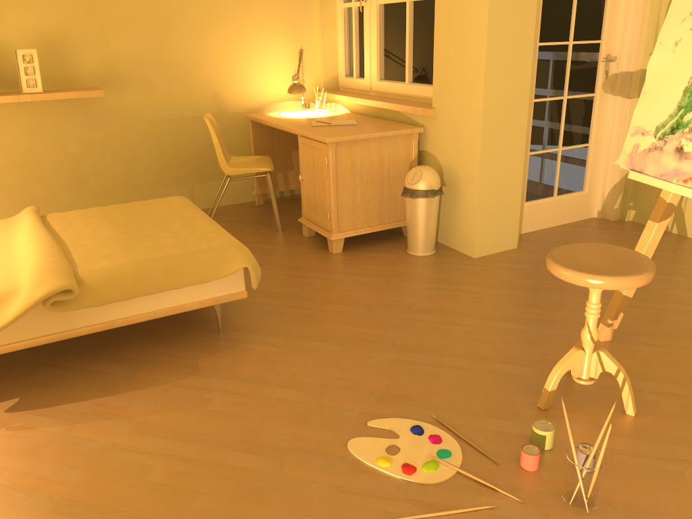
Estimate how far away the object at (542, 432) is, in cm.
196.7
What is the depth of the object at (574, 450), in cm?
171.9
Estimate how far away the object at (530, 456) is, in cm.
187.4
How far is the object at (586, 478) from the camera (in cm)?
171.3
